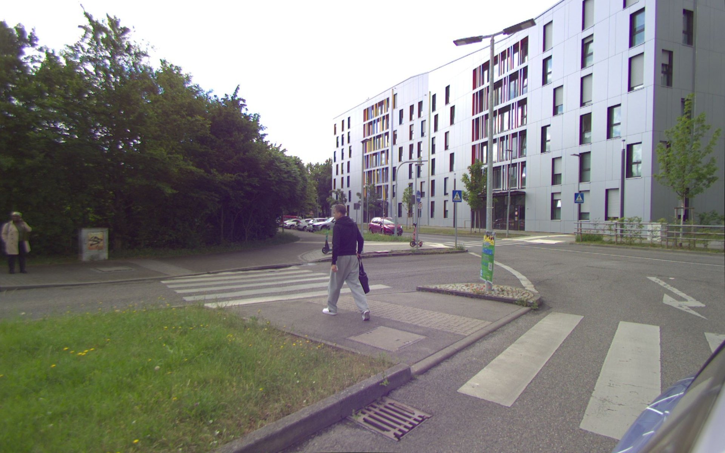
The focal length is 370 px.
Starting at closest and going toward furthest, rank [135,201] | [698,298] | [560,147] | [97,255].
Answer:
1. [698,298]
2. [97,255]
3. [135,201]
4. [560,147]

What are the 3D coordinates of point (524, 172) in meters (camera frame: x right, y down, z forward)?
(15.92, -4.55, 35.72)

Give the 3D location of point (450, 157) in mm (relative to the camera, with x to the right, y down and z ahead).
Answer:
(11584, -7836, 46874)

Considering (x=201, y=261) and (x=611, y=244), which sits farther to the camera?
(x=611, y=244)

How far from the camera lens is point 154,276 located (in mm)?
10887

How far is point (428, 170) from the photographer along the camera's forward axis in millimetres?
52363

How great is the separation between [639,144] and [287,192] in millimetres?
23415

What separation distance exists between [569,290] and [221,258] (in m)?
12.3

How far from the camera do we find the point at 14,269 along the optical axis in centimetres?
1033

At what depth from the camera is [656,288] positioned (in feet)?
27.8

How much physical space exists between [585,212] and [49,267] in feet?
105

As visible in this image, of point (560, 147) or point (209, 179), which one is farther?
point (560, 147)

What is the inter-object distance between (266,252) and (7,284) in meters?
9.72

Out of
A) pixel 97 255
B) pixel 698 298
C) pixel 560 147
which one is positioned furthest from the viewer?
pixel 560 147

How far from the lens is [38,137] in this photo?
1114 cm

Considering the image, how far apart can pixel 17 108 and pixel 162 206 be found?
6.09 metres

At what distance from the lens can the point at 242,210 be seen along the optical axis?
21464 millimetres

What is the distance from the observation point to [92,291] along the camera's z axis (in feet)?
27.3

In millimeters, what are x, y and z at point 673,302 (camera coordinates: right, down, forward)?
(5973, 1451, 7077)

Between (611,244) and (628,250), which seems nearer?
(628,250)

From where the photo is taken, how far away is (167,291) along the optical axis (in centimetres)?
823

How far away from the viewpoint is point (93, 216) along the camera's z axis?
55.2 feet

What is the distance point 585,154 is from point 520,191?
23.1ft
